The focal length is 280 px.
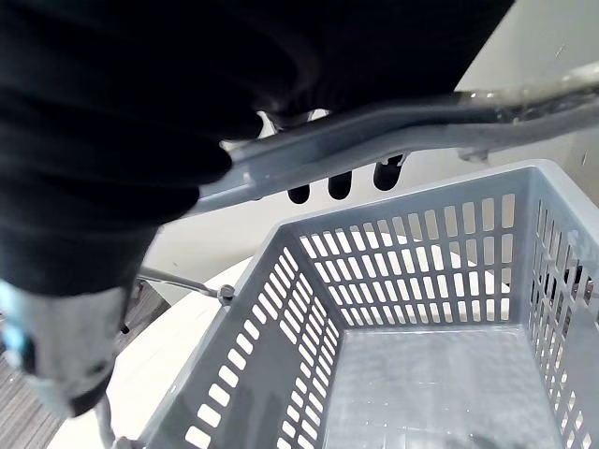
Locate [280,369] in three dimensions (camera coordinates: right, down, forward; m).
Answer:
(-0.011, 0.131, 0.275)

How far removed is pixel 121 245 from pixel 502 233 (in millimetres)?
301

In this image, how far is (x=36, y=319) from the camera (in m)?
0.078

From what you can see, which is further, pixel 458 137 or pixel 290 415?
pixel 290 415

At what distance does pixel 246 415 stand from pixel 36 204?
0.753ft

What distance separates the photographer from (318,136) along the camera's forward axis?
0.086 m

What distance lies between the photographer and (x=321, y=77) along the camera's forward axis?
66 mm

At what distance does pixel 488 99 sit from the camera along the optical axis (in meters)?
0.078

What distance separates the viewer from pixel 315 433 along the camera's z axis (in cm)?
30.0

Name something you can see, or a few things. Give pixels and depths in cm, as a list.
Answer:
- basket handle [440, 117]: 7.4 cm

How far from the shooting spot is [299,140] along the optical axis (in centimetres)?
9.0

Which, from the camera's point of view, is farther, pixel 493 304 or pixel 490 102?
pixel 493 304

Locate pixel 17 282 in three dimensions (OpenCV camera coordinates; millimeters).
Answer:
(-67, 11, 68)

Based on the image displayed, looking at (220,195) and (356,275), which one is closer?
(220,195)

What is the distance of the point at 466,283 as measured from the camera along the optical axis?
305 millimetres

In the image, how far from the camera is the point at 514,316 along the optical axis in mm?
307

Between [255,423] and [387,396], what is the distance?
163 mm

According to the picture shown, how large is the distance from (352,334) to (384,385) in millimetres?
81
